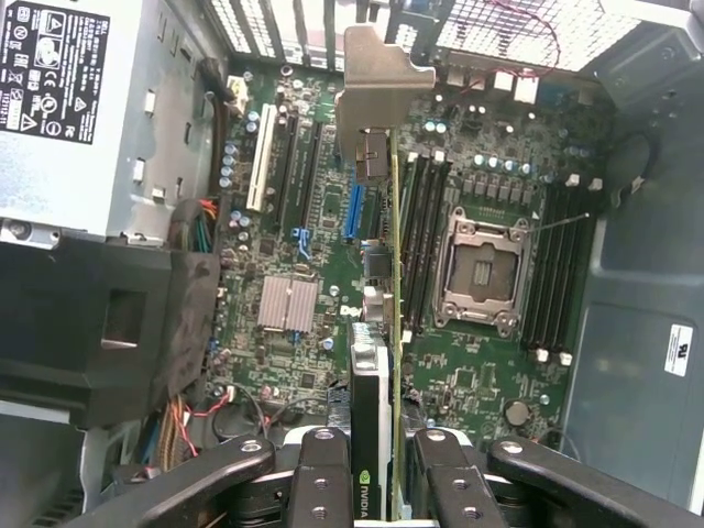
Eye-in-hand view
the gpu at column 372, row 380 or the motherboard at column 292, row 237 farther away: the motherboard
measured depth of the surface at column 501, row 364: 372 millimetres
Euclidean the surface at column 661, row 117–the motherboard at column 292, row 237: 290 millimetres
the surface at column 273, row 468 z distance from camera: 97 millimetres
